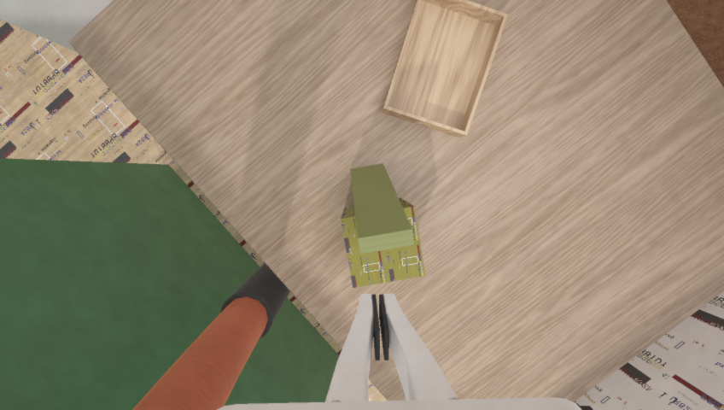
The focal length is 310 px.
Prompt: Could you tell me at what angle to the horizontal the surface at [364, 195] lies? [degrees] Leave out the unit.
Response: 71

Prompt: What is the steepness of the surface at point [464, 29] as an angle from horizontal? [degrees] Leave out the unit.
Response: 0

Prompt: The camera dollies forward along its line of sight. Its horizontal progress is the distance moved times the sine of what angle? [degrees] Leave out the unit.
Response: 6

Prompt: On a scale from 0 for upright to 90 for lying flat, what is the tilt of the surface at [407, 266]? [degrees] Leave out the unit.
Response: 90

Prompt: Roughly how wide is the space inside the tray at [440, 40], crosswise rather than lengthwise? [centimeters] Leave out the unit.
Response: 12.7

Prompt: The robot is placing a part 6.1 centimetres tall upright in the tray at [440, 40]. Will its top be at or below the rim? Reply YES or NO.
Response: NO

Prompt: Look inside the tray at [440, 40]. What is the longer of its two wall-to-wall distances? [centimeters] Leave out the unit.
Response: 17.9

